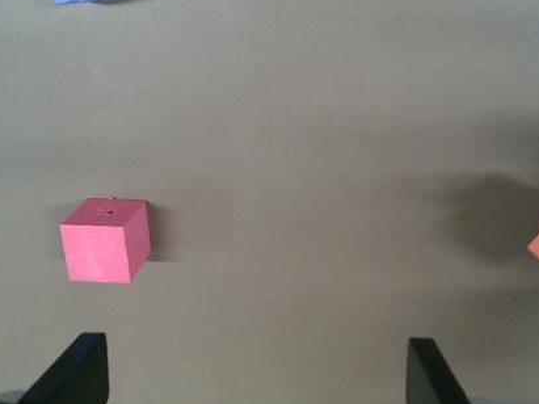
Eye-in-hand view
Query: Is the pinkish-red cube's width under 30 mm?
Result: Nope.
